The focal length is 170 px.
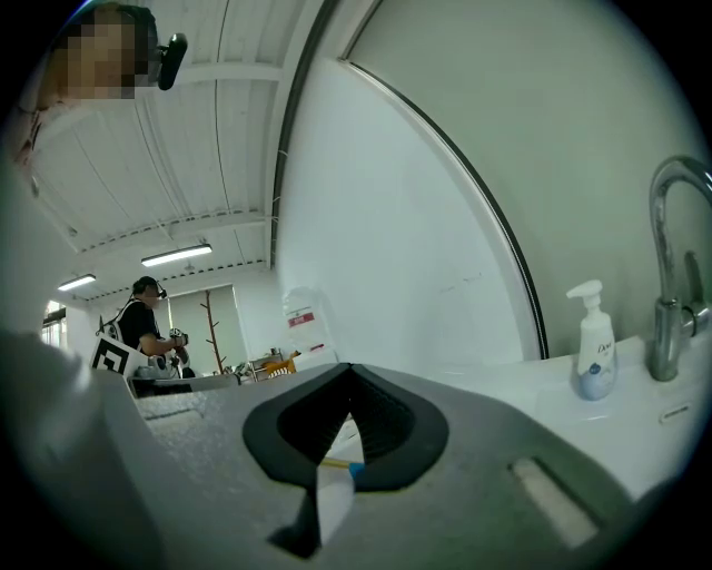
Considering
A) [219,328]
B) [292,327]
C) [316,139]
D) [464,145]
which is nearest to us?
[464,145]

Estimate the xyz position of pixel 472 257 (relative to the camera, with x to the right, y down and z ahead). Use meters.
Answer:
(0.244, -0.054, 0.303)

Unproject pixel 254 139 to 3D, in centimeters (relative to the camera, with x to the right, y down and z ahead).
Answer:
(-98.2, -141.7, 119.5)

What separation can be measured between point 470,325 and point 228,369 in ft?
15.201

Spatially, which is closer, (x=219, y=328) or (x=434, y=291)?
(x=434, y=291)

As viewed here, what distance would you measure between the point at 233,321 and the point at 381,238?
425.5 cm

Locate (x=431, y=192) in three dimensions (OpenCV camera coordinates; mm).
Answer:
(182, -218, 348)

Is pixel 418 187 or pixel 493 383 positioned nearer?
pixel 493 383

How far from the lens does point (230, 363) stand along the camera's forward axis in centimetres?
318.1

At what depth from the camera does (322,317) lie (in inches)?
47.85

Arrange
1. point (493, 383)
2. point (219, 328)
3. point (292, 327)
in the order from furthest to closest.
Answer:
1. point (219, 328)
2. point (292, 327)
3. point (493, 383)

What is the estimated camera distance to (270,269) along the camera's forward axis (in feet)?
12.703

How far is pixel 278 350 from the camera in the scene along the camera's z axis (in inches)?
137.06

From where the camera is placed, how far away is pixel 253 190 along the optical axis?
1816 millimetres

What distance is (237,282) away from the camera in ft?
11.685

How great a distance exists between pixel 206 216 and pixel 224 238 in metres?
0.682

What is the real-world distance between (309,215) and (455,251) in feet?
3.340

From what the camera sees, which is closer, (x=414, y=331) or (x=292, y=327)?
(x=414, y=331)

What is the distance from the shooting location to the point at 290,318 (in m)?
1.150

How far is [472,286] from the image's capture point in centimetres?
31.4

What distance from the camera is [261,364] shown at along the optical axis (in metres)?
3.257

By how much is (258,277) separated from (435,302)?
4.188 metres

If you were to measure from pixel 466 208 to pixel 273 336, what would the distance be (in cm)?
407.5
